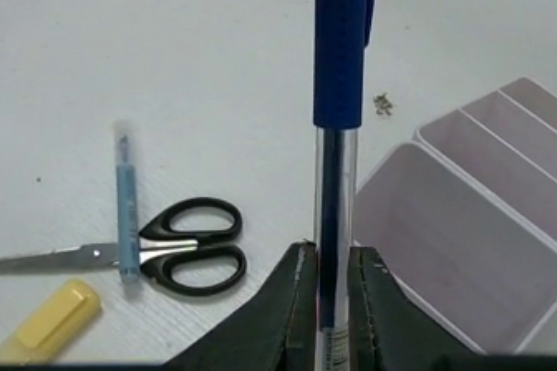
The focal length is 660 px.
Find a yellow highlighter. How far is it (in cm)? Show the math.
Location: (62, 318)
Edge pixels: (31, 314), (62, 346)
Span in pixels = √((62 − 31)² + (346 − 314)²) = 45 px
Physical span ≈ 2.4 cm
Distance = focal length × physical span ÷ span in pixels = 660 × 2.4 ÷ 45 = 35.2 cm
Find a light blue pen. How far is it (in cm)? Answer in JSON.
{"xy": [125, 161], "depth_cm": 41.8}
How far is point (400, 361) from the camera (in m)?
0.080
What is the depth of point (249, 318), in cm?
9.8
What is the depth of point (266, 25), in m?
0.513
